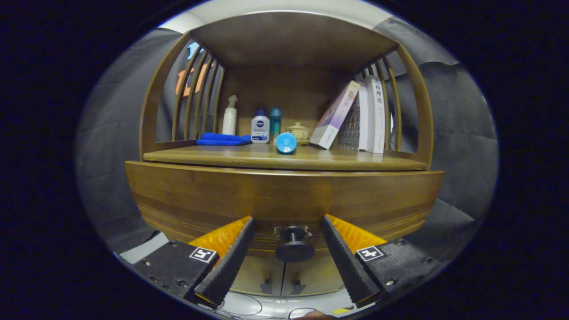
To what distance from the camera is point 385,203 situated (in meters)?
0.147

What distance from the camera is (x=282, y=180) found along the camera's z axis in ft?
0.437

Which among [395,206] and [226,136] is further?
[226,136]

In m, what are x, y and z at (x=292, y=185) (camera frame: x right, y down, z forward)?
(0.004, 0.025, 0.134)

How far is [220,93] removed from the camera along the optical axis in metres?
0.442

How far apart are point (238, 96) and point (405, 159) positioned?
1.865ft

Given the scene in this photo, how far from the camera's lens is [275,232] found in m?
0.145

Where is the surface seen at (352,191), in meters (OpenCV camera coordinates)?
(0.069, 0.036, 0.139)

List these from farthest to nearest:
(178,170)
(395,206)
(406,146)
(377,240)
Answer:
(406,146)
(395,206)
(178,170)
(377,240)

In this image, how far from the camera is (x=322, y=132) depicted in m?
0.360

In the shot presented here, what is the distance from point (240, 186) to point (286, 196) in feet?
0.152

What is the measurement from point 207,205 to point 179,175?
5.1 cm

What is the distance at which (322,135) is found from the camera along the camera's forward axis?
0.341 metres

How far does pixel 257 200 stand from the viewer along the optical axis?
13.6 centimetres

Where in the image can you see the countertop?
(249, 155)

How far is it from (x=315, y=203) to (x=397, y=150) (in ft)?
0.969

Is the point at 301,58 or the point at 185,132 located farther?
the point at 301,58

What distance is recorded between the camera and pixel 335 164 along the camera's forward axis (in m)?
0.152

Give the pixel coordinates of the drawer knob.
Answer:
(294, 245)
